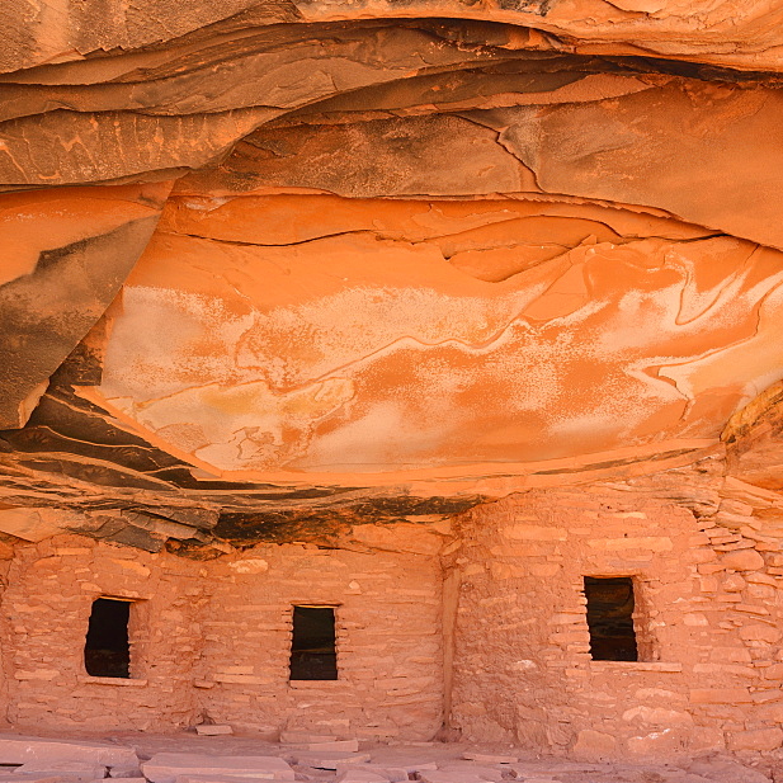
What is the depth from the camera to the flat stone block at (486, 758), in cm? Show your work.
Edge pixels: (461, 755), (518, 761)
Physical size parallel to the image plane ≈ 33.5 cm
Apparent size = √((518 - 461)² + (761 - 755)²) = 57 px
Focal length ≈ 850 px
Depth = focal length × physical size / apparent size = 850 × 33.5 / 57 = 499.6 cm
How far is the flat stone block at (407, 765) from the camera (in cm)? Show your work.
Edge pixels: (365, 764), (438, 767)
Physical size parallel to the image plane ≈ 41.0 cm
Apparent size = √((438 - 365)² + (767 - 764)²) = 73 px
Depth = focal length × physical size / apparent size = 850 × 41.0 / 73 = 477.4 cm
